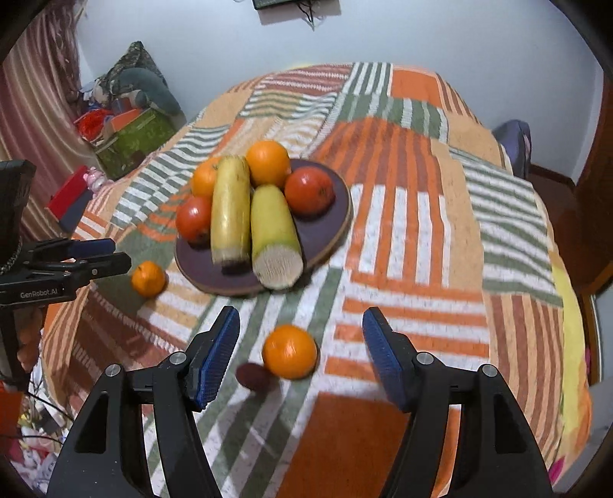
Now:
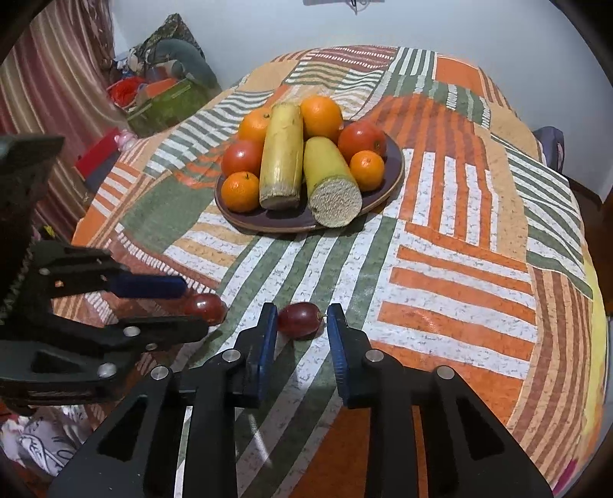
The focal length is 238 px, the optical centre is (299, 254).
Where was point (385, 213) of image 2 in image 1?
[331, 264]
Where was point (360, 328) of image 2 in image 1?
[309, 381]
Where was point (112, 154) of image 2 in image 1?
[82, 193]
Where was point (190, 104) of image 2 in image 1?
[155, 135]
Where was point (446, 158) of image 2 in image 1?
[397, 190]
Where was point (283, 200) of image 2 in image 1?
[233, 262]
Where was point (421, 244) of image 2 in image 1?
[367, 293]
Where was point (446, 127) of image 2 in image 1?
[399, 152]
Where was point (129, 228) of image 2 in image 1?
[102, 287]
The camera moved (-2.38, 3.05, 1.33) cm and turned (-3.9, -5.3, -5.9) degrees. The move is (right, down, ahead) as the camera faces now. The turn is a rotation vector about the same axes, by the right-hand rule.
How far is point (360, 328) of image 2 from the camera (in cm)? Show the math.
In image 1: (309, 381)
Lens distortion: too large to triangulate
Depth ≈ 12.8 cm
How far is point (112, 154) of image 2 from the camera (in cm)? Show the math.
In image 1: (82, 193)
Lens distortion: too large to triangulate
Depth ≈ 70.8 cm
